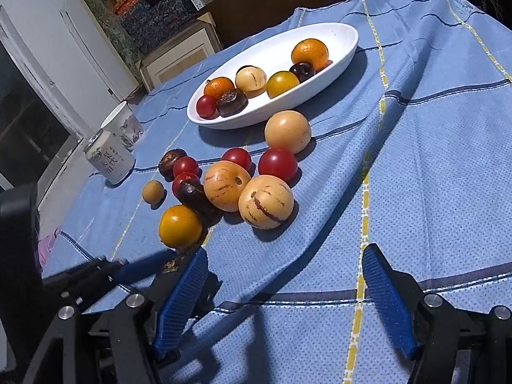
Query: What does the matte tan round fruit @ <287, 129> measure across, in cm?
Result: Approximately 4.0 centimetres.
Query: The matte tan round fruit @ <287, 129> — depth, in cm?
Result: Approximately 21.5 centimetres.
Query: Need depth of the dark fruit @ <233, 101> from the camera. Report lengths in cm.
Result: Approximately 31.8 centimetres.
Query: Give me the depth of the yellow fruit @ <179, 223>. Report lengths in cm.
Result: Approximately 20.1 centimetres.
